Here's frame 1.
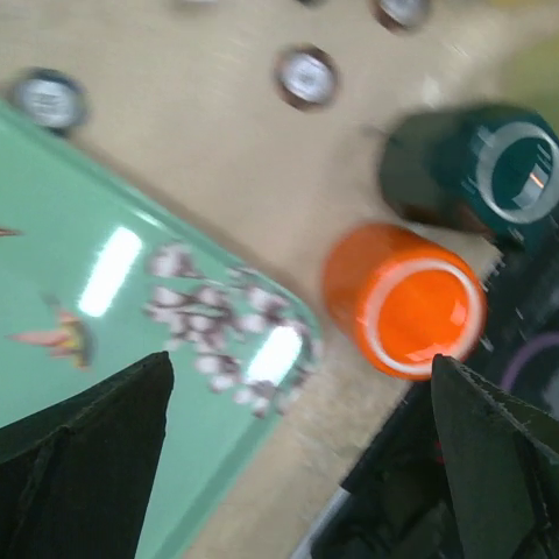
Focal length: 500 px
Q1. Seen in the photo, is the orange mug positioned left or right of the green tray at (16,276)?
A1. right

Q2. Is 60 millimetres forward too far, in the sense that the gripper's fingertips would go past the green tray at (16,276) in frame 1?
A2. no

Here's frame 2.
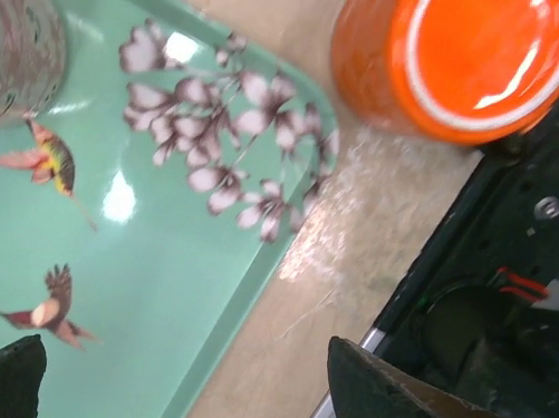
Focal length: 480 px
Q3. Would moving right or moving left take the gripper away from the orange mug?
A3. left

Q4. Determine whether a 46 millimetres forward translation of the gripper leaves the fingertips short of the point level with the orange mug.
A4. yes

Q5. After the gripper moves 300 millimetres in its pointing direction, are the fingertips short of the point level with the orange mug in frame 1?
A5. no

